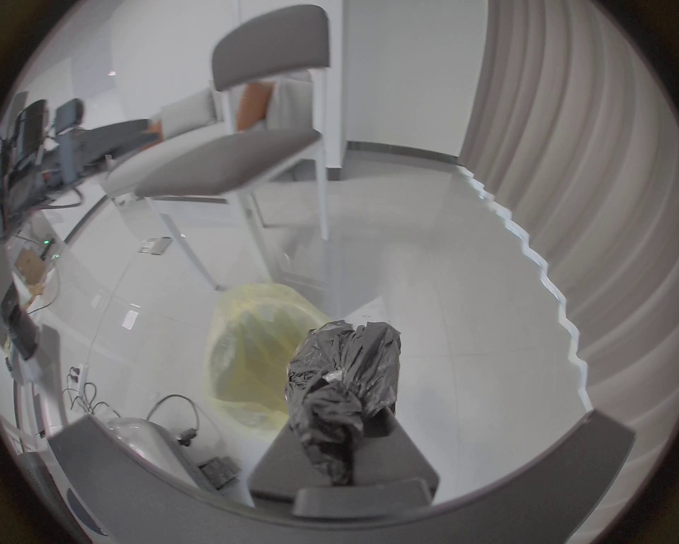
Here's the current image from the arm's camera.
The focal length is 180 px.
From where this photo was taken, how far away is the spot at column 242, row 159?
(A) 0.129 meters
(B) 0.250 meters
B
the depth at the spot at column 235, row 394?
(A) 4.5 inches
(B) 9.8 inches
B
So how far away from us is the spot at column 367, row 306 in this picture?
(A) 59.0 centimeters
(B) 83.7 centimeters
A
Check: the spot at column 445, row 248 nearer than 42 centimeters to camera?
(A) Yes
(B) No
B
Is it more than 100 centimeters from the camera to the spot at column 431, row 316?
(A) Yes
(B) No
B
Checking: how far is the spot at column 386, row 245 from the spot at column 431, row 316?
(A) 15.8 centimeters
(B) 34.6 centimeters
B
